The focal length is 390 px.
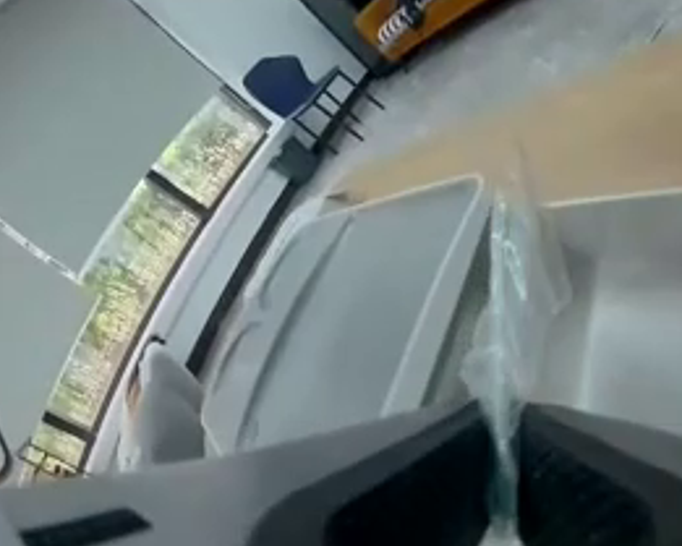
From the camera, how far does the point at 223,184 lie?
321.5 cm

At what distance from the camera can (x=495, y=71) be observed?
5.183 ft

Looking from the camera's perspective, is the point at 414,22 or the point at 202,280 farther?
the point at 202,280

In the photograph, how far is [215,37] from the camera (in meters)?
2.92

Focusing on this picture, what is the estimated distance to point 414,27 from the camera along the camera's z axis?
229.6cm

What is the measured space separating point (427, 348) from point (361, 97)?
3534 millimetres

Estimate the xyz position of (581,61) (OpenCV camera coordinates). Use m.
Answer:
(0.789, -0.750, 1.065)

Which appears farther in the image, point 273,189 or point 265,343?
point 273,189

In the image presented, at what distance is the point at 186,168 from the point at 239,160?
0.41 metres

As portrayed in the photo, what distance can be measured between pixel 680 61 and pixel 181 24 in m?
3.44

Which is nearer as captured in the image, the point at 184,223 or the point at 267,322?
the point at 267,322

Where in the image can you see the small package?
[508,278]

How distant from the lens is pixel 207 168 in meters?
3.16

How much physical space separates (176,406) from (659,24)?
251.9cm

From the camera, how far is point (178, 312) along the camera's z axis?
282.8 cm

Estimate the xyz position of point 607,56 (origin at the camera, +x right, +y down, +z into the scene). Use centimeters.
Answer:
(82.3, -72.2, 95.5)

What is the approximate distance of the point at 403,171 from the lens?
1.679 ft

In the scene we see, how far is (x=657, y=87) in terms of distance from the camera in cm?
21.1
